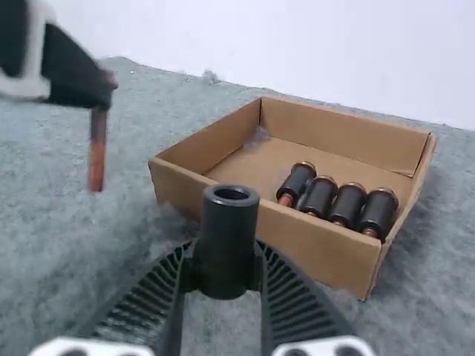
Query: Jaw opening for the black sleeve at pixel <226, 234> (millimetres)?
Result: 18 millimetres
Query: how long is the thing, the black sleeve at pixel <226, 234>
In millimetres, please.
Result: My estimate is 36 millimetres.
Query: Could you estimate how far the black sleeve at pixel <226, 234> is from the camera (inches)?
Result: Depth: 3.9 inches.
